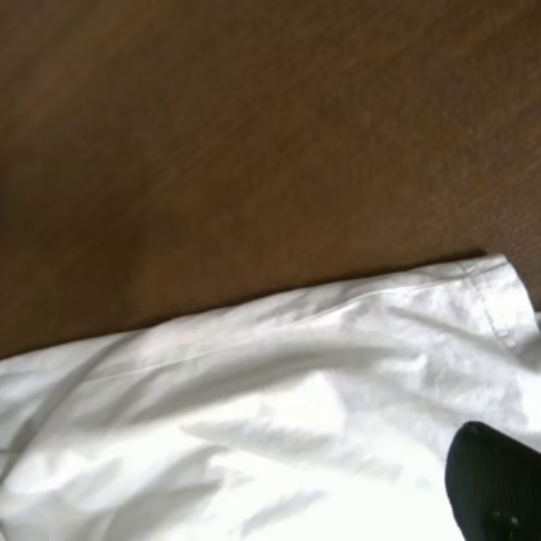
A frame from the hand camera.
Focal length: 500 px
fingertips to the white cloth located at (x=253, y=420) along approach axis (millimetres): 146
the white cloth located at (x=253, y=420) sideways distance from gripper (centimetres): right 2.0
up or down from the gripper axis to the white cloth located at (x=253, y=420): down
